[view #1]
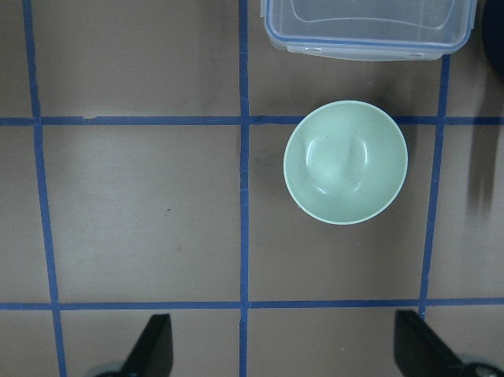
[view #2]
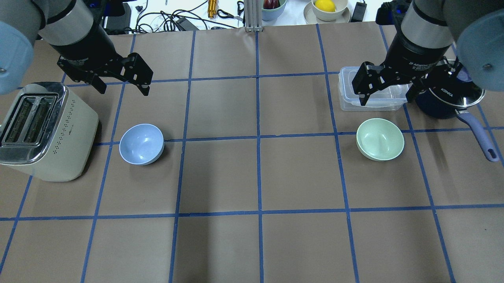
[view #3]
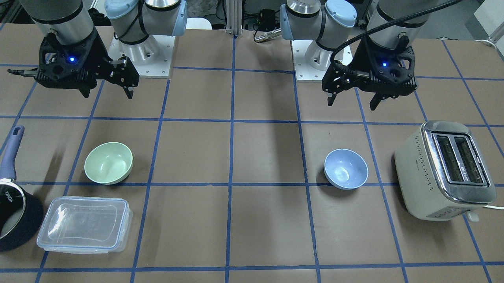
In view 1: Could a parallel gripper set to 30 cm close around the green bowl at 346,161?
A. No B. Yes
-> B.
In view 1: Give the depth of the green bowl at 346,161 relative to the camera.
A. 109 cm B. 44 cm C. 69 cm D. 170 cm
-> B.
